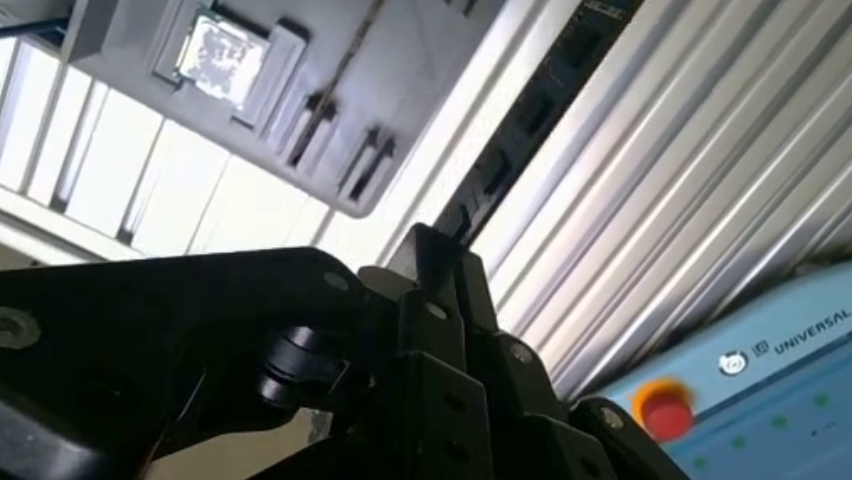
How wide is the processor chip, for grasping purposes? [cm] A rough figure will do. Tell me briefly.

Probably around 4 cm.

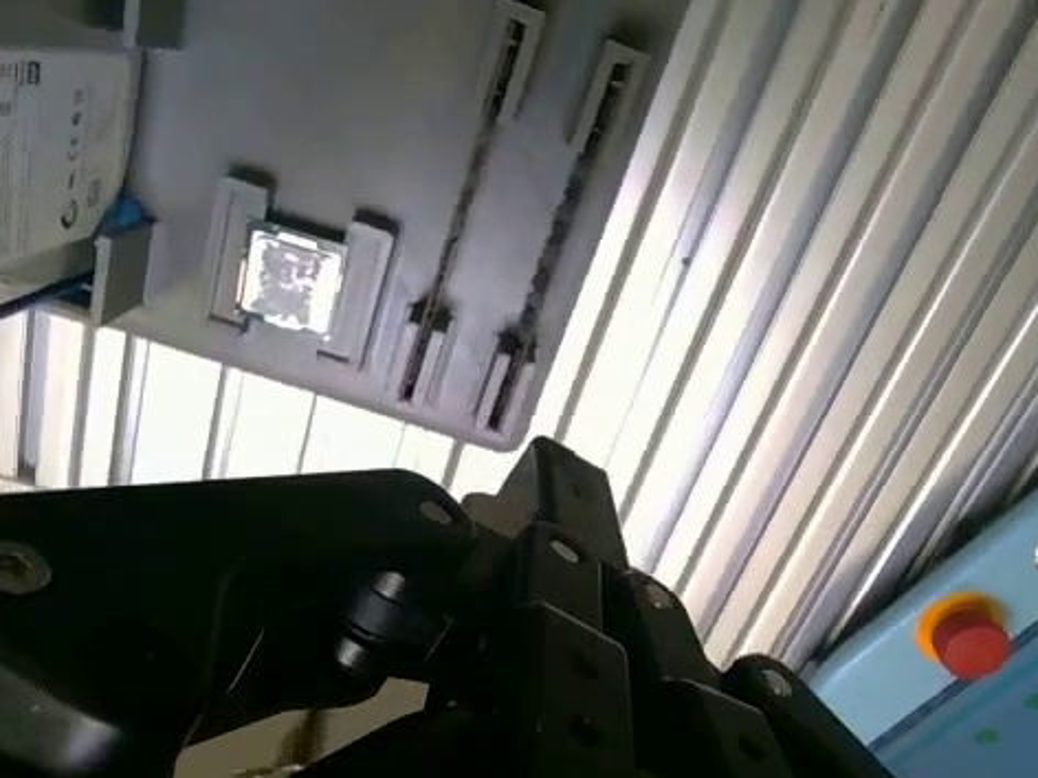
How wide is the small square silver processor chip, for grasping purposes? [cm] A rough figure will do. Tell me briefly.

Probably around 4 cm.

